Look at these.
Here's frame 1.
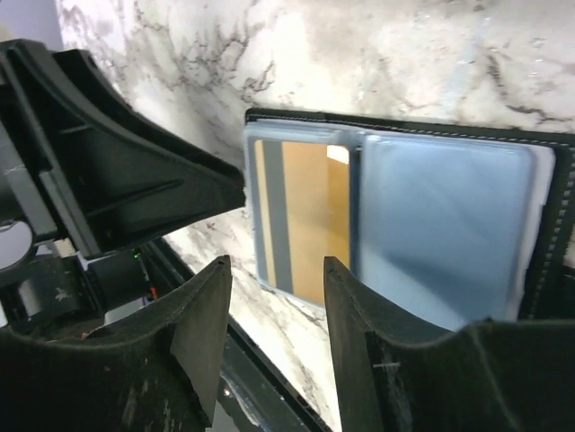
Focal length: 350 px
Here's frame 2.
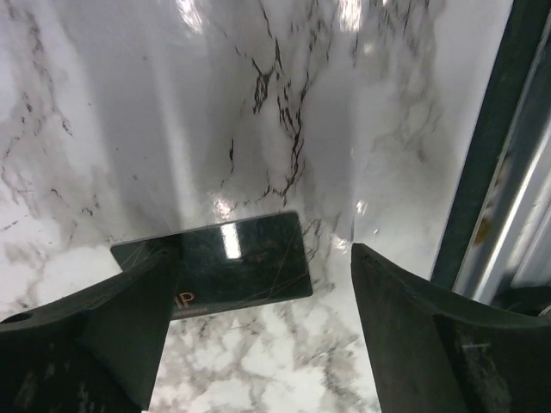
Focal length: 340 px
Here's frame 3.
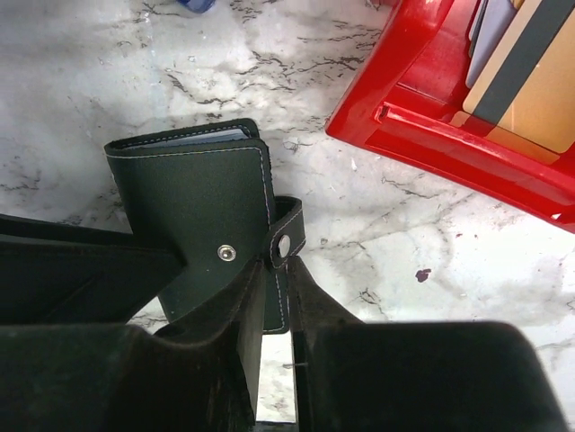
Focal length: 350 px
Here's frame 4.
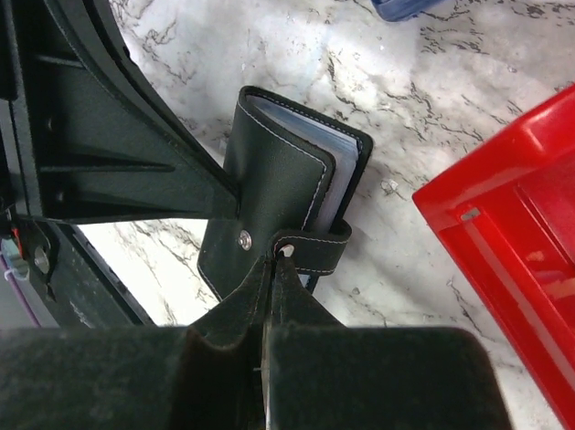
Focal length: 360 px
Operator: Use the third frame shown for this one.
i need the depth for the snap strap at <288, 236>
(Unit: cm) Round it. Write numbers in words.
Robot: Sixteen centimetres.
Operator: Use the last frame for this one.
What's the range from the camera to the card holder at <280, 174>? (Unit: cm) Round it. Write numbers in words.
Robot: Fifteen centimetres.
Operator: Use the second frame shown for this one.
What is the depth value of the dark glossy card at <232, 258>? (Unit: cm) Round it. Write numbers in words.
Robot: Sixteen centimetres.
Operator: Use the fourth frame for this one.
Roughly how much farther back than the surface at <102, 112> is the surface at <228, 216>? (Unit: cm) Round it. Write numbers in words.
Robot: Three centimetres.
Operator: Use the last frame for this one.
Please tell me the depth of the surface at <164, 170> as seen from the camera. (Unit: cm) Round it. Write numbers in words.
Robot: Fifteen centimetres.
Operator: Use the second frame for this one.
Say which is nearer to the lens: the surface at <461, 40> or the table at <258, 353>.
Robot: The surface at <461, 40>.
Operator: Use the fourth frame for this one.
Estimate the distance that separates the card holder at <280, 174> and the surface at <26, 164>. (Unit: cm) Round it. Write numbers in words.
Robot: Nine centimetres.
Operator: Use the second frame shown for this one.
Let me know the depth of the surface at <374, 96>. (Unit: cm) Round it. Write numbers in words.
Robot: Twelve centimetres.
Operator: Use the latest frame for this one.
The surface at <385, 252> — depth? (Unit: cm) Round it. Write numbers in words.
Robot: Seventeen centimetres.
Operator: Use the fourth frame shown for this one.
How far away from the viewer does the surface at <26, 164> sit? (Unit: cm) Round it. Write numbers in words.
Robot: Thirteen centimetres.
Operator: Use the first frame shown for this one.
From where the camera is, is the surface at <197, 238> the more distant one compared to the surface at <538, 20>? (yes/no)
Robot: Yes.
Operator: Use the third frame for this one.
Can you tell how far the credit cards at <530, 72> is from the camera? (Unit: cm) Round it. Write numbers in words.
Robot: Fourteen centimetres.
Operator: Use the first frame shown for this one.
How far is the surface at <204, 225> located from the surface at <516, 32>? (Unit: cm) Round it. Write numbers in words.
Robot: Twenty-five centimetres.
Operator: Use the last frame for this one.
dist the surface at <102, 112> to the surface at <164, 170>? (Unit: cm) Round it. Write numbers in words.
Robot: Three centimetres.
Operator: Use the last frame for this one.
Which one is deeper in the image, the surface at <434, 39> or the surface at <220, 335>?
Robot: The surface at <434, 39>.
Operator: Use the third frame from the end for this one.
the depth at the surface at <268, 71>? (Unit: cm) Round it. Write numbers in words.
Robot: Eleven centimetres.
